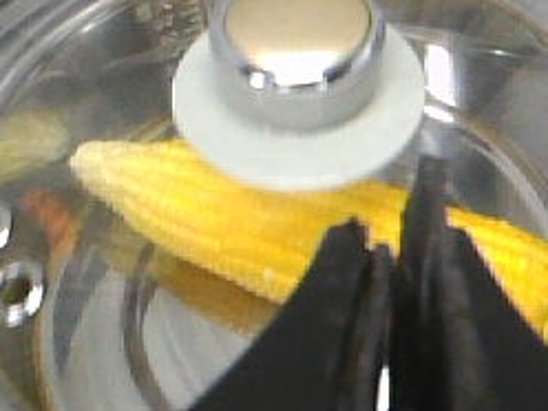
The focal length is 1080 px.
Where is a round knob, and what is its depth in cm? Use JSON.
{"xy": [297, 36], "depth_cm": 28.0}
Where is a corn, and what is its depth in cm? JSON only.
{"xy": [257, 237], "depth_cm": 36.8}
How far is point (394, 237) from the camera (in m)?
0.333
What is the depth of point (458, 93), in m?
0.413
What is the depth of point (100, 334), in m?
0.351
